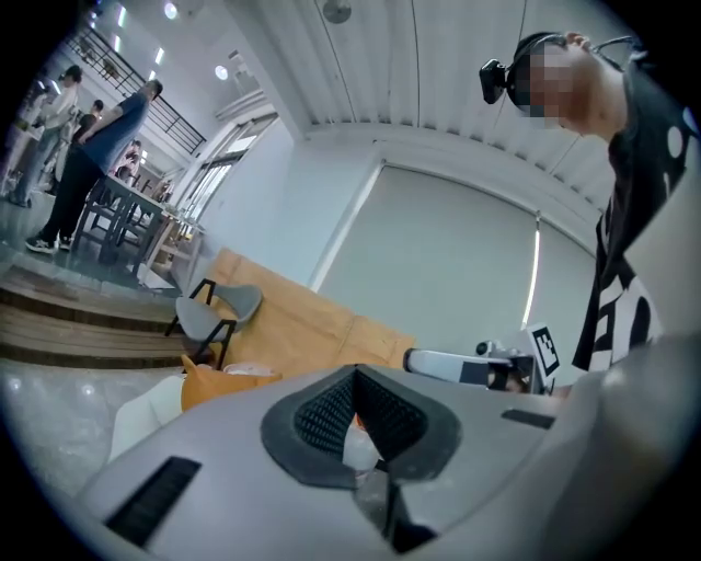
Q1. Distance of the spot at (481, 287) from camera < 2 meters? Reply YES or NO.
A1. YES

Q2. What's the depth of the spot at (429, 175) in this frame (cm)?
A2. 144.8 centimeters

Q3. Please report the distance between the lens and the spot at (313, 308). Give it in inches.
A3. 45.2 inches

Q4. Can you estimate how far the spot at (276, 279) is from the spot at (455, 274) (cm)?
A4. 143.3 centimeters

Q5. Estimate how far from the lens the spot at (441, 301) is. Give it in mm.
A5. 1167 millimeters

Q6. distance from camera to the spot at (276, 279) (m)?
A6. 1.268 meters

